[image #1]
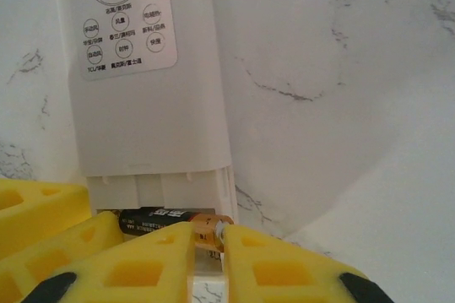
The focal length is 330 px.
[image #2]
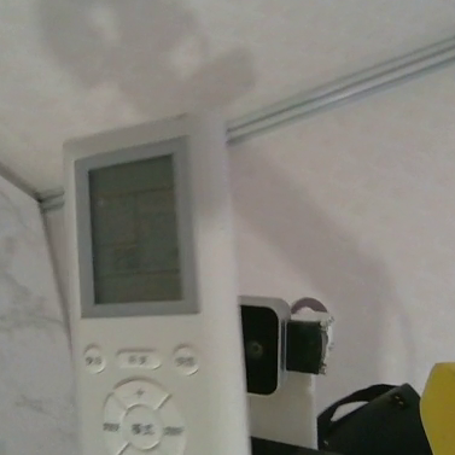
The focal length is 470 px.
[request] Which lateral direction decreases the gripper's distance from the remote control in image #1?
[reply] Left.
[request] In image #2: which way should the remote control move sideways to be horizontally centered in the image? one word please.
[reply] Right.
